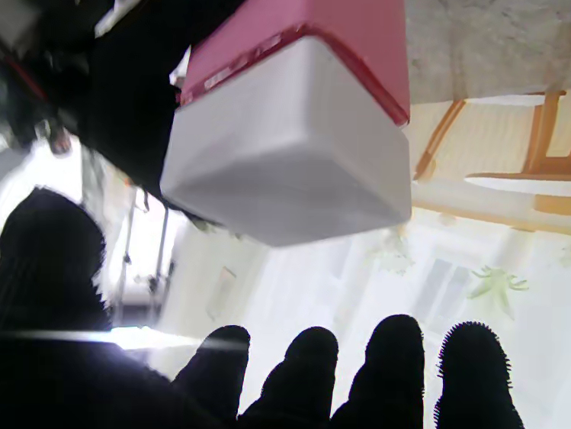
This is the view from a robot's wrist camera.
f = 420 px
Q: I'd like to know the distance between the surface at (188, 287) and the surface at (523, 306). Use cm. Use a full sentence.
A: The distance separating the surface at (188, 287) and the surface at (523, 306) is roughly 97 cm.
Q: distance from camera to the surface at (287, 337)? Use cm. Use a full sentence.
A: The estimated depth of the surface at (287, 337) from the camera is 84 cm.
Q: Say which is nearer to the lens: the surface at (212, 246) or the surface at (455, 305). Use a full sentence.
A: Between the surface at (455, 305) and the surface at (212, 246), the nearer to the camera turns out to be the surface at (455, 305).
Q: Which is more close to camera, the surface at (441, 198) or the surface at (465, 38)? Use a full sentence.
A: For the surface at (441, 198) versus the surface at (465, 38), closer to the camera is the surface at (465, 38).
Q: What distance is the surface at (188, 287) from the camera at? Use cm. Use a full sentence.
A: The distance between the camera and the surface at (188, 287) comes out to 125 cm.
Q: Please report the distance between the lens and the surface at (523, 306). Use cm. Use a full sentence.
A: Relative to the camera, the surface at (523, 306) sits at a depth of 47 cm.
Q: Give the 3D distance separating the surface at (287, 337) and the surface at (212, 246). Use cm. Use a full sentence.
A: The surface at (287, 337) and the surface at (212, 246) sit about 46 cm from each other.
